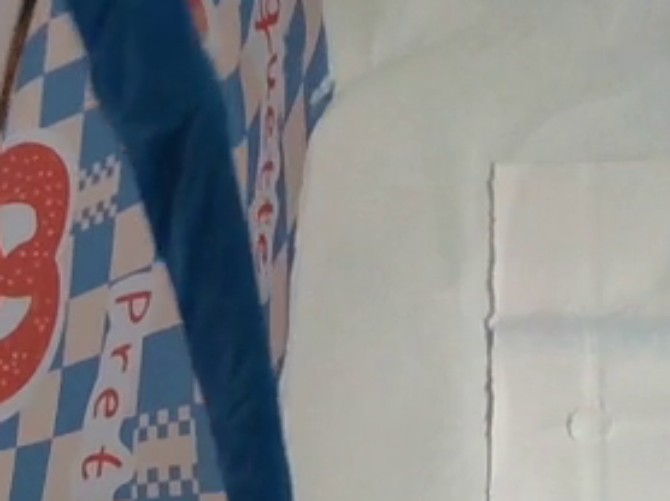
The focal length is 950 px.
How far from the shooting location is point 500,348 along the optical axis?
0.28 meters

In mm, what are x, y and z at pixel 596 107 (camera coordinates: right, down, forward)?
(82, -45, 312)

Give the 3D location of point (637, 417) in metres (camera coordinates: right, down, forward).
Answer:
(0.086, 0.048, 0.271)

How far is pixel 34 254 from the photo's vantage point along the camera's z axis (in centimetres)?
18.1

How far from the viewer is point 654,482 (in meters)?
0.26

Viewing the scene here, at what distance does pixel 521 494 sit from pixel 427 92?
131mm

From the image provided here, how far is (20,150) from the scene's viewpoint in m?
0.19

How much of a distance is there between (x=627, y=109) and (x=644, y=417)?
101 mm

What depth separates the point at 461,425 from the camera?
271mm

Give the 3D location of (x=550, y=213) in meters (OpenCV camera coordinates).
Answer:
(0.065, -0.011, 0.297)

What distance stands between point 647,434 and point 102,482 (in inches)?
6.87

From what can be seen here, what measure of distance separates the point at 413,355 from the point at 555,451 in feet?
0.16

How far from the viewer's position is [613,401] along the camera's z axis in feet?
0.90

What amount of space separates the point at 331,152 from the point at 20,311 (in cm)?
14.4

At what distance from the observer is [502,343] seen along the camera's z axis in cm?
28.1

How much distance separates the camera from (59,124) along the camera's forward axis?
0.603 feet

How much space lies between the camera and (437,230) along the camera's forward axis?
0.30 meters
